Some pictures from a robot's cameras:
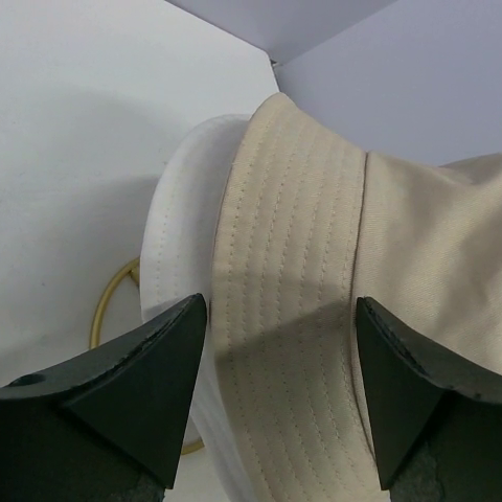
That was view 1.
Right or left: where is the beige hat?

right

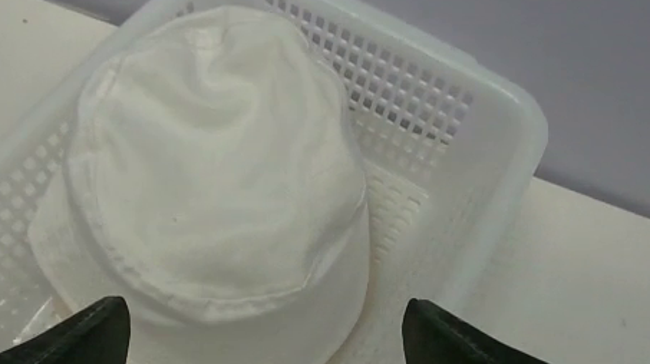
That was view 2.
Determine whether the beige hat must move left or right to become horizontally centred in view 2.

right

